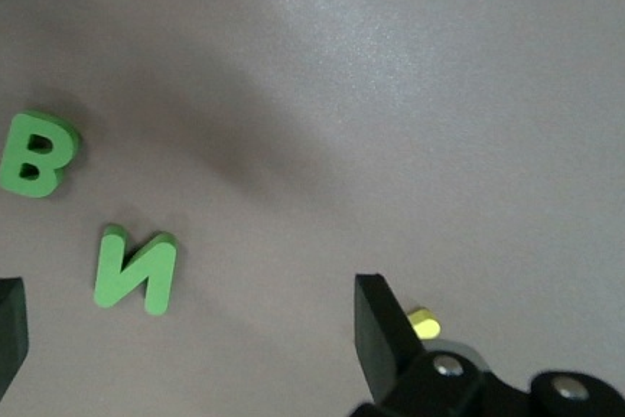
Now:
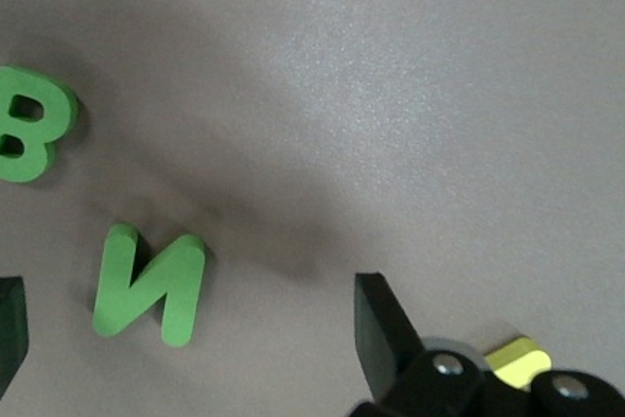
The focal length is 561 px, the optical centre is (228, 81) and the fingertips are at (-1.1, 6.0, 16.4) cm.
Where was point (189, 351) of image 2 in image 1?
[167, 318]
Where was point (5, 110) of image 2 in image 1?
[24, 145]
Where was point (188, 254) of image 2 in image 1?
[164, 248]
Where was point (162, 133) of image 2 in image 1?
[143, 158]
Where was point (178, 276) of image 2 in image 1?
[156, 264]
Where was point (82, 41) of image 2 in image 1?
[82, 90]
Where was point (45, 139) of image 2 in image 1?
[54, 166]
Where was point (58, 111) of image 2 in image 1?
[63, 146]
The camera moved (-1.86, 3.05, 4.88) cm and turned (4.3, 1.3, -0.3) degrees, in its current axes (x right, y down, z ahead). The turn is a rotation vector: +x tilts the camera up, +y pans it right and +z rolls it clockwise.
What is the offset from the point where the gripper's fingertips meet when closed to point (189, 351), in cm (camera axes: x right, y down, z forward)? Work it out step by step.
Same point in image 1: (167, 318)
Lens distortion: small
Without the rotation = (167, 318) rotated by (-4.3, -1.3, 0.3) degrees = (150, 370)
Shift in x = 150 - 189 = -39 px
Pixels from centre = 150 - 228 = -78 px
Depth = (focal length · move right - pixels from centre · move ahead) / shift = (561 · (-1.86) - (-78) · 4.88) / (-39) = (-1043.46 - (-380.64)) / (-39) = -662.82 / (-39) = 17.0 cm
Right of the camera = (x - centre x) · depth / focal length = (189 - 228) · 17.0 / 561 = -1.2 cm
Down from the camera = (y - centre y) · depth / focal length = (351 - 81) · 17.0 / 561 = 8.2 cm
Offset = (right, down, depth) - fingertips = (-1.2, 8.2, 17.0) - (-1.1, 6.0, 16.4) = (-0.1, 2.2, 0.6) cm
Would closing now pinch that exact spot? no
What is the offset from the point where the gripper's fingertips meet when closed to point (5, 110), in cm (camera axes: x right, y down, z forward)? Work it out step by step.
Same point in image 1: (24, 145)
Lens distortion: small
Without the rotation = (24, 145) rotated by (-4.3, -1.3, 0.3) degrees = (7, 188)
Shift in y = 188 - 110 = 78 px
Pixels from centre = 188 - 81 = 107 px
Depth = (focal length · move down - pixels from centre · move ahead) / shift = (561 · 3.05 - 107 · 4.88) / 78 = (1711.05 - 522.16) / 78 = 1188.89 / 78 = 15.2 cm
Right of the camera = (x - centre x) · depth / focal length = (5 - 228) · 15.2 / 561 = -6.0 cm
Down from the camera = (y - centre y) · depth / focal length = (110 - 81) · 15.2 / 561 = 0.8 cm
Offset = (right, down, depth) - fingertips = (-6.0, 0.8, 15.2) - (-1.1, 6.0, 16.4) = (-4.9, -5.2, -1.2) cm
Would closing now pinch that exact spot? no
